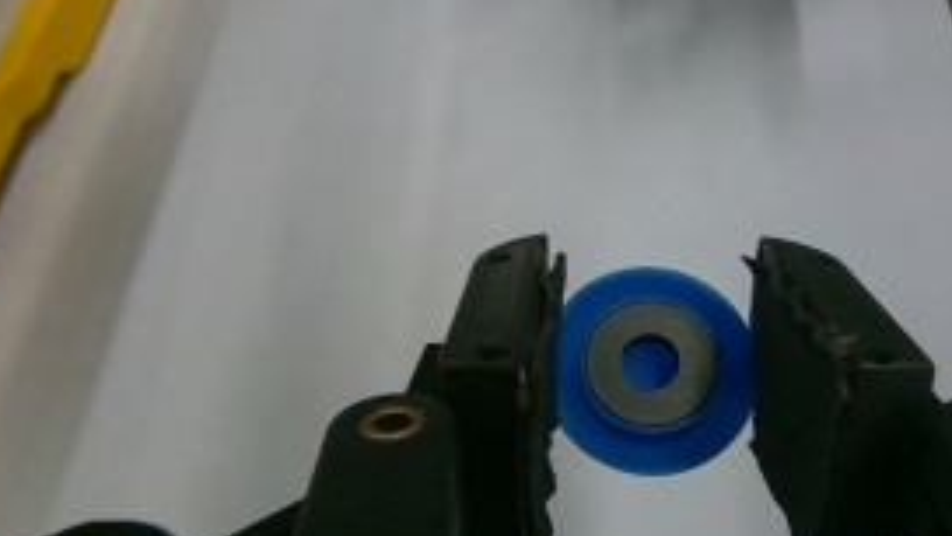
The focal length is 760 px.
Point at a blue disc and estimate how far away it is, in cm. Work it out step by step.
Pixel: (645, 450)
Edge pixels: (654, 271), (654, 474)
Apparent size = 474 - 271 = 203 px
Actual size: about 2.3 cm
Depth = focal length * actual size / apparent size = 760 * 2.3 / 203 = 8.6 cm
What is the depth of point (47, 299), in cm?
23.6
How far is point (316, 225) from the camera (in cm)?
24.8
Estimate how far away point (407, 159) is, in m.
0.260
